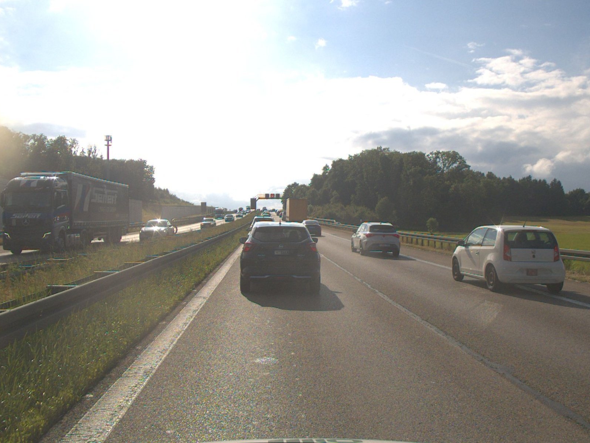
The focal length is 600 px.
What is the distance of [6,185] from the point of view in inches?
2240

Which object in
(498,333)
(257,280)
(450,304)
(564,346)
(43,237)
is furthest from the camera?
(43,237)

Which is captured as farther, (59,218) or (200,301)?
(59,218)

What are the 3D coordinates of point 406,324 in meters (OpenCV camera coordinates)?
(1.70, 1.49, 9.11)

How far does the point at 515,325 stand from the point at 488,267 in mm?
5102

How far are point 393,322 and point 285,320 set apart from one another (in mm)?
1659

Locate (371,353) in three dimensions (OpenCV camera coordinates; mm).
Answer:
(903, 1474, 7024)

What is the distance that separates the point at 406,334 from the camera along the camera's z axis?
8.31 metres

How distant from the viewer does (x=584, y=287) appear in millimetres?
14797

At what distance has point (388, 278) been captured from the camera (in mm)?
16053

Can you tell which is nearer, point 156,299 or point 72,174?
point 156,299

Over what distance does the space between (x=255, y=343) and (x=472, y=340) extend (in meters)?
2.82

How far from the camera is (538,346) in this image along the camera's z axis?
755 cm

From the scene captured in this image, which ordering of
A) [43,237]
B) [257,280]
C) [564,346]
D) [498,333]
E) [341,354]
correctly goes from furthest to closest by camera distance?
[43,237] > [257,280] > [498,333] > [564,346] > [341,354]

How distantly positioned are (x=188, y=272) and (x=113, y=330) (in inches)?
251

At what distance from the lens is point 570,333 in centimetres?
855

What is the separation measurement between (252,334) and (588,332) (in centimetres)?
482

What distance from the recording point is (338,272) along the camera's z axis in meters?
17.7

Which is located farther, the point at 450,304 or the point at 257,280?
the point at 257,280

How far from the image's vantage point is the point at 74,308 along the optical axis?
669 centimetres

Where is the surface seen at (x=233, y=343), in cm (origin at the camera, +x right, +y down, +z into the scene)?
(-77, 146, 747)

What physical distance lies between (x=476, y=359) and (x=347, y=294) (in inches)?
238

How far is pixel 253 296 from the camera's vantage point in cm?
1228
